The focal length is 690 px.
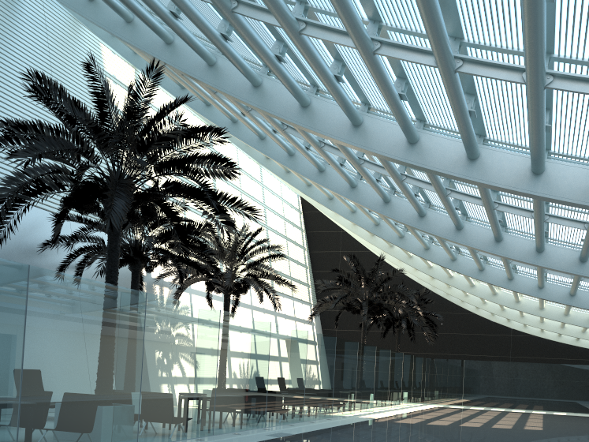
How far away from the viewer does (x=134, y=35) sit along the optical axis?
13.0m

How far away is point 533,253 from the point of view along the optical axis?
1564 centimetres

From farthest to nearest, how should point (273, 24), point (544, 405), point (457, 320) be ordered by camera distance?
point (457, 320) → point (544, 405) → point (273, 24)

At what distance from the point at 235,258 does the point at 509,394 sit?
20982 mm

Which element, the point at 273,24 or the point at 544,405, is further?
the point at 544,405

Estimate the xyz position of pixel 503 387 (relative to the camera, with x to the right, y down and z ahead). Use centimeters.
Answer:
(1167, 914, 3705)

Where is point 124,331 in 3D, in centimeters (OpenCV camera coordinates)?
(-277, 180, 1119)

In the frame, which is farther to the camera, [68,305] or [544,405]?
[544,405]

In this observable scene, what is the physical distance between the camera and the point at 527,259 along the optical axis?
1566cm

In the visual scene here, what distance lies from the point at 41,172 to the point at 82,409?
4.41 meters

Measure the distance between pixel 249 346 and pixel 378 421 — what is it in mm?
8088

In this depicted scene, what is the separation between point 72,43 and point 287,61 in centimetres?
1542

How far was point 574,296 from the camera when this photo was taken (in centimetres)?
2074

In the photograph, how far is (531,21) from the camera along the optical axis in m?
6.08

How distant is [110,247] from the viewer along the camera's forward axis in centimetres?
1292

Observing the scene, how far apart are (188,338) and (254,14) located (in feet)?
21.6

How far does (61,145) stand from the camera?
39.1 feet

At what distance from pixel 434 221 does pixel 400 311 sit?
20.6 metres

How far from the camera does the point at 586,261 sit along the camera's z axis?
1521 cm

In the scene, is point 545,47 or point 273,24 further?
point 273,24

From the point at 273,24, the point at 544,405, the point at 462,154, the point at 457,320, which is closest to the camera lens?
the point at 273,24

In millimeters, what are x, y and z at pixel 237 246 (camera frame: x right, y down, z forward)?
(-2068, 955, 25429)

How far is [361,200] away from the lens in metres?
17.4
